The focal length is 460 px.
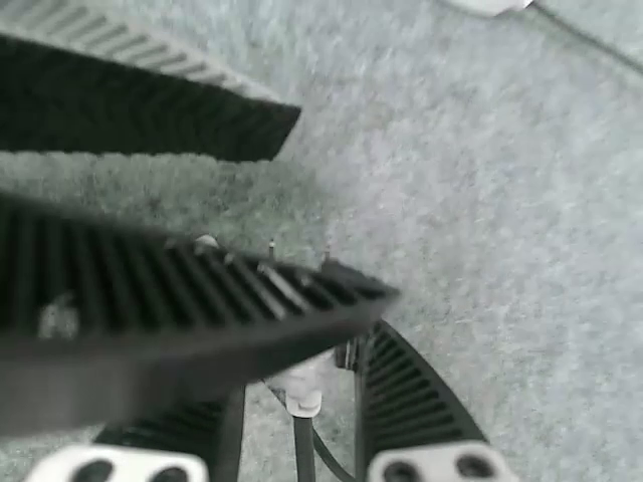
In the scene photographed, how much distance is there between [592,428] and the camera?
29.8 centimetres

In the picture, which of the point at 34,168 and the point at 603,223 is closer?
the point at 34,168

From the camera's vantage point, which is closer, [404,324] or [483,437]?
[483,437]

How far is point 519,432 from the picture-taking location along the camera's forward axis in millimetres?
281

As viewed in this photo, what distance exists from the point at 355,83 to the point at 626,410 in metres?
0.28

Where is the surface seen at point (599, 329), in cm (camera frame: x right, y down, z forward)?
(18.1, 6.0, 29.2)

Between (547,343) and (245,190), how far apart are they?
0.21 metres

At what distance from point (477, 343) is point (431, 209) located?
3.35 inches

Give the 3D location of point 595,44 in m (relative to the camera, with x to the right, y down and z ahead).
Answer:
(0.166, -0.114, 0.272)

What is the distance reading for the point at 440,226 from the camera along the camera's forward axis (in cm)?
25.4

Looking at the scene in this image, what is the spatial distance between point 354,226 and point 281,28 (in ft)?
0.34

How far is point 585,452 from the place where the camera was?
298mm

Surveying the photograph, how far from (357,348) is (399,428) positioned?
0.03 meters

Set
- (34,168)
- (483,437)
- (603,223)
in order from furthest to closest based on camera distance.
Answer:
(603,223) → (34,168) → (483,437)

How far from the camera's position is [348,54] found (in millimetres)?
230

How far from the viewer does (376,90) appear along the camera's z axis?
23.5cm

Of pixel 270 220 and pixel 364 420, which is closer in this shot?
pixel 364 420

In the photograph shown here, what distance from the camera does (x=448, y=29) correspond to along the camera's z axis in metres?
0.24

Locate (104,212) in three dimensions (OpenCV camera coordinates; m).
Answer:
(-0.094, -0.011, 0.203)

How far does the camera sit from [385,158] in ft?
0.79

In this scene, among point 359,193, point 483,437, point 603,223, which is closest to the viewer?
point 483,437

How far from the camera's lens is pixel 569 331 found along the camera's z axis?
0.28m
